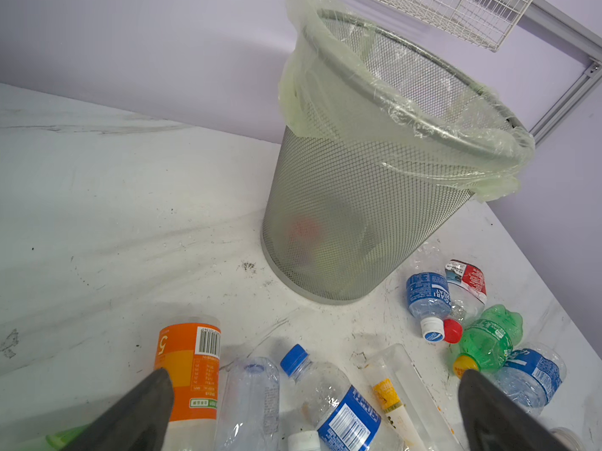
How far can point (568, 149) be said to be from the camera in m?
0.68

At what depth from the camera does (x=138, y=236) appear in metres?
0.40

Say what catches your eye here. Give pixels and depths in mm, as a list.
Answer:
- orange-label bottle [190,369]: 262 mm
- green bottle [487,339]: 405 mm

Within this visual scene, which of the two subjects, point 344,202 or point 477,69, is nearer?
point 344,202

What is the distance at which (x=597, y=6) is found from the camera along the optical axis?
53.2 centimetres

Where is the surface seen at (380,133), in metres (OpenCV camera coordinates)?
(0.063, -0.068, 0.222)

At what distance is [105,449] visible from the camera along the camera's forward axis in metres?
0.07

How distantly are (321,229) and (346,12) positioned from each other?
0.25 metres

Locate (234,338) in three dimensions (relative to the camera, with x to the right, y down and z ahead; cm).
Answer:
(-7.9, 12.7, 35.1)

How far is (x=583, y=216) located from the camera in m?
0.64

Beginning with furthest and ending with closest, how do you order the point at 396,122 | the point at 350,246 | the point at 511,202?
1. the point at 511,202
2. the point at 350,246
3. the point at 396,122

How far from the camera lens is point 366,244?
32.5cm

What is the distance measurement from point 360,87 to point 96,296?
344 millimetres

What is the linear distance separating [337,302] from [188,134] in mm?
406

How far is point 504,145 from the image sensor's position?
0.22 metres

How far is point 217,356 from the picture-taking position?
0.29 m

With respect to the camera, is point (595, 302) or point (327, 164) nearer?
point (327, 164)

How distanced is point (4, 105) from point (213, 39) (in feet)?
1.08
